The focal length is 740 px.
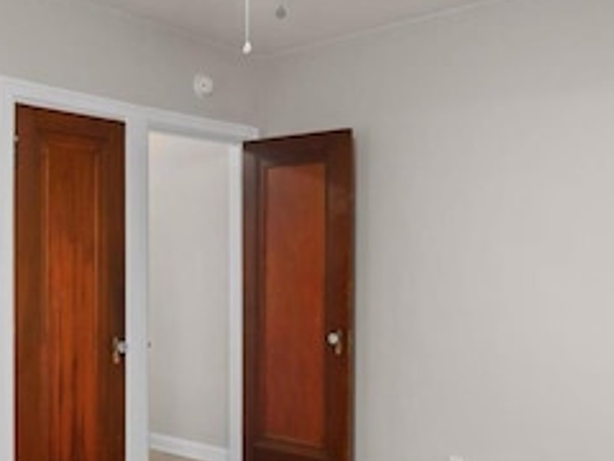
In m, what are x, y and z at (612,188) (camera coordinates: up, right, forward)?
(0.19, 1.44, 3.69)

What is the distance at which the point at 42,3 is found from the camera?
3.63m

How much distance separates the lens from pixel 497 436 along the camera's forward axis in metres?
3.94

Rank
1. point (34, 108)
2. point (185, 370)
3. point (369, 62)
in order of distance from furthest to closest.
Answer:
point (185, 370) > point (369, 62) > point (34, 108)

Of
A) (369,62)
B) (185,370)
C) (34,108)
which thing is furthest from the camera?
(185,370)

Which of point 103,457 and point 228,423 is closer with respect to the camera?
point 103,457

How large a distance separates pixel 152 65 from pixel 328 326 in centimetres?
180

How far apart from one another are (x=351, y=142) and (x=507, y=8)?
1069 mm

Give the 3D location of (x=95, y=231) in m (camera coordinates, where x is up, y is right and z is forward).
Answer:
(-0.01, -1.11, 3.83)

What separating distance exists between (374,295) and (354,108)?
1.13m

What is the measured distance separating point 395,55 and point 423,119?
16.7 inches

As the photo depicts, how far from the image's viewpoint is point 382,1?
400cm

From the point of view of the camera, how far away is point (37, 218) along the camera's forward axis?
356cm

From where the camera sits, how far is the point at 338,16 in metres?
4.22

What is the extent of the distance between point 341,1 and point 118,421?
8.25 ft

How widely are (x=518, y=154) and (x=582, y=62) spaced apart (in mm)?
528

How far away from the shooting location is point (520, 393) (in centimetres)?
388

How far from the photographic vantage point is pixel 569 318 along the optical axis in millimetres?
3772

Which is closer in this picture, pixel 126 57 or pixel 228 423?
pixel 126 57

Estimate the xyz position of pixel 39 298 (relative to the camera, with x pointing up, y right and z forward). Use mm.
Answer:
(-336, -1318, 3552)

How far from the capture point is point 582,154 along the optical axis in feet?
12.4

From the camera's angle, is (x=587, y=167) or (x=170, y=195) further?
(x=170, y=195)

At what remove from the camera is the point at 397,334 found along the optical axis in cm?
433
